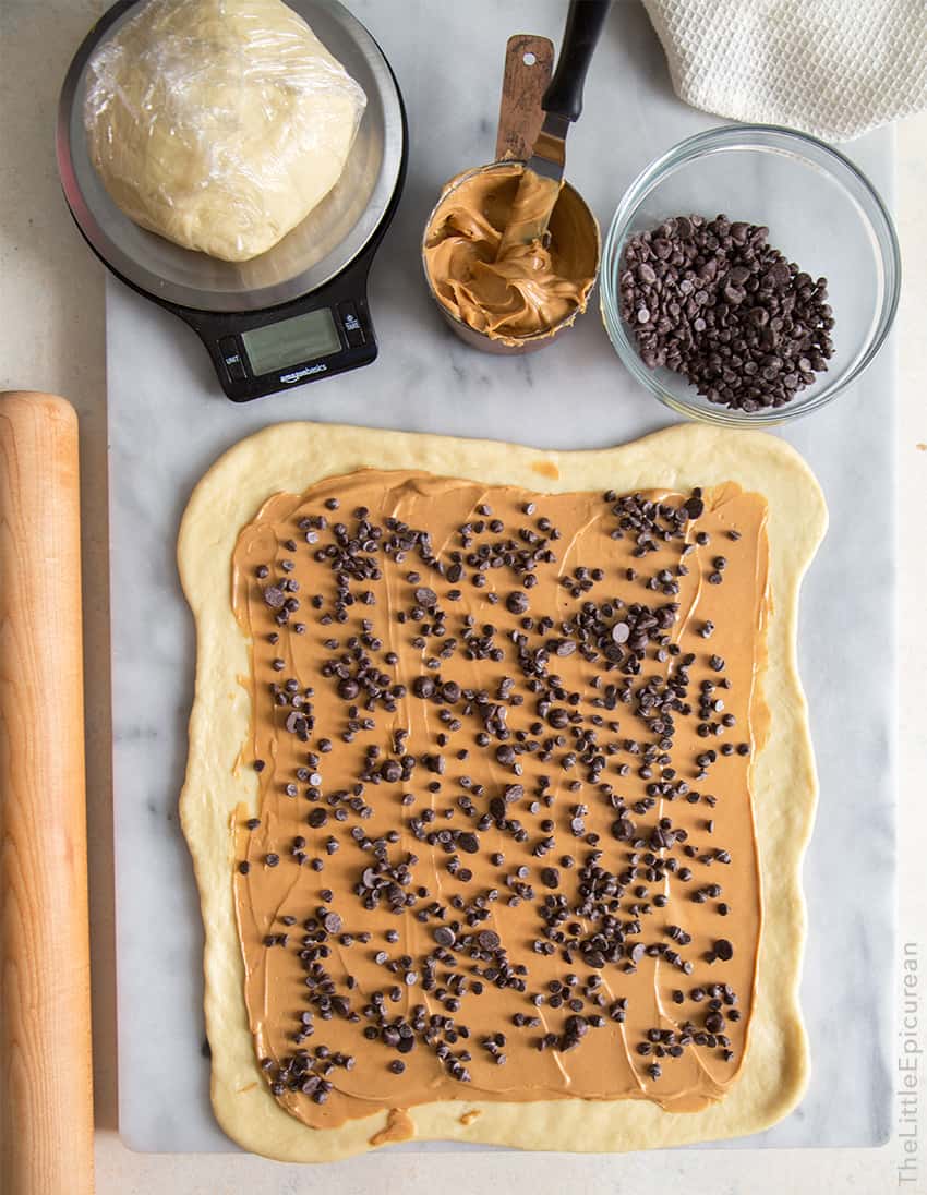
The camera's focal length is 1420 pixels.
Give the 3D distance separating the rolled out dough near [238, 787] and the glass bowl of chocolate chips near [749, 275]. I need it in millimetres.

346 millimetres

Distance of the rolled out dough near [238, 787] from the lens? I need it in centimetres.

69.0 centimetres

